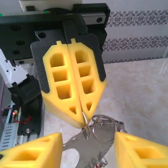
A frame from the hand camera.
<question>please estimate depth for pixel [111, 46]
Answer in centimetres. Round it. Format: JSON</question>
<answer>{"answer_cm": 76}</answer>
<question>How far away from the viewer does pixel [158, 37] sit? Answer in centimetres. Round it. Format: JSON</question>
<answer>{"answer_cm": 78}</answer>
<question>For this photo, is pixel [167, 46] or pixel [55, 118] closer to the camera? Format: JSON</question>
<answer>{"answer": "pixel [55, 118]"}</answer>
<question>Measure pixel [54, 12] to pixel [158, 37], straight line. Answer in centimetres. Round it. Format: JSON</question>
<answer>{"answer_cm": 82}</answer>
<question>Camera distance of pixel [6, 131]? Answer in centimetres. Round it. Format: JSON</question>
<answer>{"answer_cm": 46}</answer>
